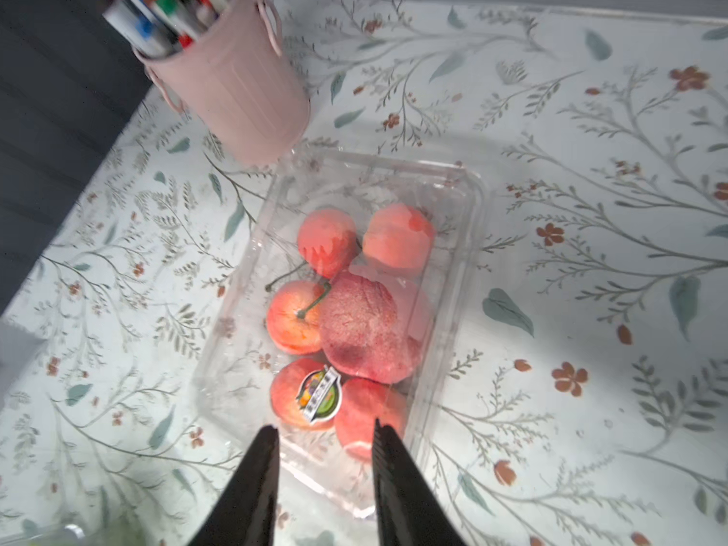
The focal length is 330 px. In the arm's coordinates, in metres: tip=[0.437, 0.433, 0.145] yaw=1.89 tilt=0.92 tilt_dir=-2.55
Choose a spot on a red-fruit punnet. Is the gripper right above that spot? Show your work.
Red-fruit punnet: pixel (362, 315)
Going straight down, the gripper lands at: (399, 426)
Gap right in the image ≈ -0.005 m
Gap up in the image ≈ 0.051 m
Image right, in the arm's axes = (cos(yaw), sin(yaw)) = (cos(1.89), sin(1.89)) = (-0.314, 0.949)
Image up, in the arm's axes = (-sin(yaw), cos(yaw)) = (-0.949, -0.314)
Move = gap right · image right + gap up · image up = -0.005 · (-0.314, 0.949) + 0.051 · (-0.949, -0.314) = (-0.047, -0.021) m
Target = tip + move = (0.437, 0.433) + (-0.047, -0.021) = (0.390, 0.412) m
Distance to move = √((-0.047)² + (-0.021)²) = 0.051 m
Lined up (within 0.02 m)? 0.051 ≥ 0.02, so no
